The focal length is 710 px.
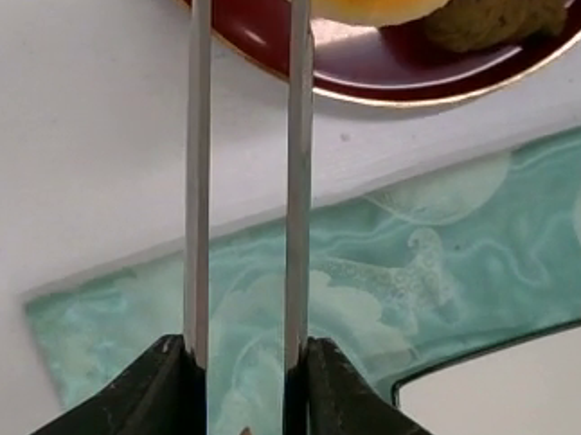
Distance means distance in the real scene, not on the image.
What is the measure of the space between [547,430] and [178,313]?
22.4 centimetres

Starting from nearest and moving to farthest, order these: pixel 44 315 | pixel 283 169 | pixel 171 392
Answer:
1. pixel 171 392
2. pixel 44 315
3. pixel 283 169

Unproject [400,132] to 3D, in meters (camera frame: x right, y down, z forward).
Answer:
(0.060, -0.046, 0.394)

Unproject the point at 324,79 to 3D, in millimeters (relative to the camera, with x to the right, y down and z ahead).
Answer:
(18, -71, 374)

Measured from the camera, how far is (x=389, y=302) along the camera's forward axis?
393mm

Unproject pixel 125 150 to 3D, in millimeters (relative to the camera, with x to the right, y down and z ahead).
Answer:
(-87, -35, 372)

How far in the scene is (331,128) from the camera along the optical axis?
1.273 ft

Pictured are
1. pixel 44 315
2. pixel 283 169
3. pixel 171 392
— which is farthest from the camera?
pixel 283 169

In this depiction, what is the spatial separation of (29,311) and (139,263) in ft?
0.203

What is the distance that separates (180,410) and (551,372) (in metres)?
0.330

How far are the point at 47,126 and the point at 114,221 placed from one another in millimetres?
59

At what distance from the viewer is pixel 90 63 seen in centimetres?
36.7

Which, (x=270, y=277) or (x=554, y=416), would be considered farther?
(x=554, y=416)

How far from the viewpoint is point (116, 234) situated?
37.3 centimetres

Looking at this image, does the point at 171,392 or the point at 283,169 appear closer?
the point at 171,392

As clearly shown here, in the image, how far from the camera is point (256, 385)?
38.6 cm

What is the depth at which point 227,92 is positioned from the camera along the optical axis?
1.241ft

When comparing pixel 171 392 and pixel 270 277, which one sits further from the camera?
pixel 270 277

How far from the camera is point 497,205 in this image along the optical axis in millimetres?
396

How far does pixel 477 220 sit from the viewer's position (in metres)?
0.395

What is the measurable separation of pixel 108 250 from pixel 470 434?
227 millimetres

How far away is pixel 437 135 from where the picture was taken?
0.397 meters

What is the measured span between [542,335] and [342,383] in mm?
319
